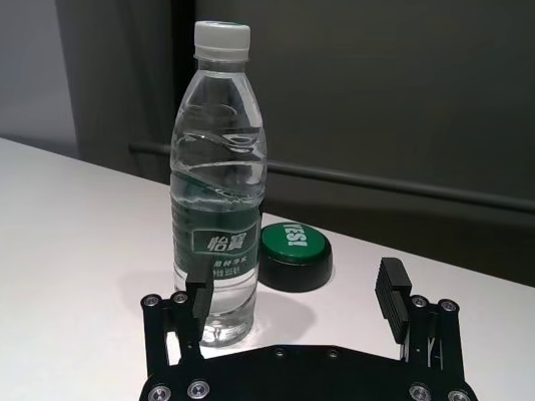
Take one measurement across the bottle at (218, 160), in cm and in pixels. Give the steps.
Real span ≈ 21.8 cm
Edge pixels: (218, 22), (218, 346)
Span in the image = 346 - 22 = 324 px
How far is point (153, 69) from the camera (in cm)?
79.9
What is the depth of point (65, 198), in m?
0.479
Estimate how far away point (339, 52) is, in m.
0.787
